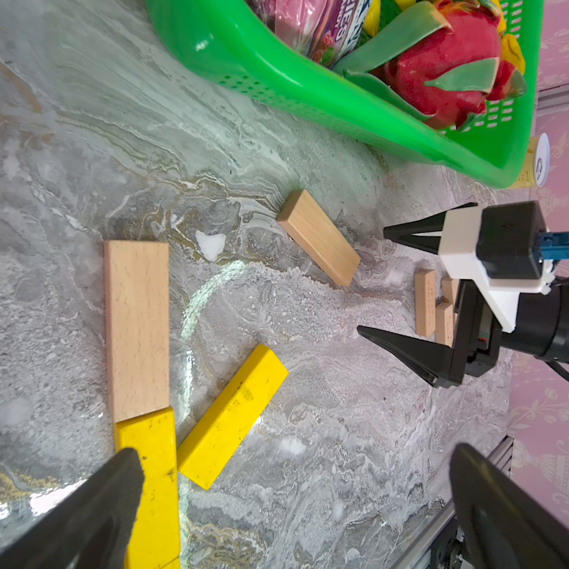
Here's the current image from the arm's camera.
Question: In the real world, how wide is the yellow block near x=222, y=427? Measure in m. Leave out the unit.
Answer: 0.032

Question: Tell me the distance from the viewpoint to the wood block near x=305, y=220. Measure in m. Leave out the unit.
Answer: 0.243

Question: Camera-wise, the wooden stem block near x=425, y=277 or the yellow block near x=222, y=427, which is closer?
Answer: yellow block

